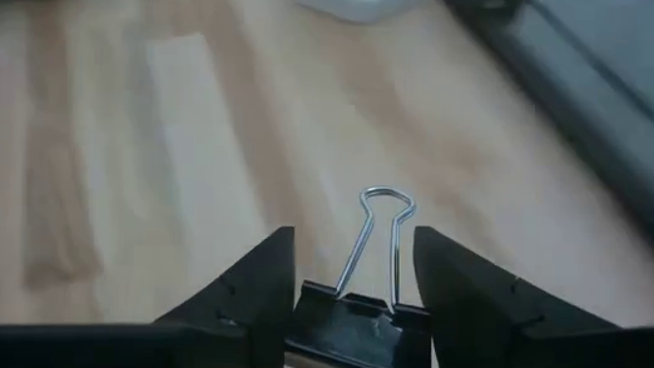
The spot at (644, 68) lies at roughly 13.0 inches from the camera.
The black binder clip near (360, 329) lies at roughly 3.7 inches from the camera.
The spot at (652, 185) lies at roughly 10.2 inches from the camera.
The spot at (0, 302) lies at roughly 7.8 inches from the camera.
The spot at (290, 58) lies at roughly 12.1 inches from the camera.
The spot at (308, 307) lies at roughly 3.9 inches from the camera.
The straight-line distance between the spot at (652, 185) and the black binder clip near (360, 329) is 10.2 inches.
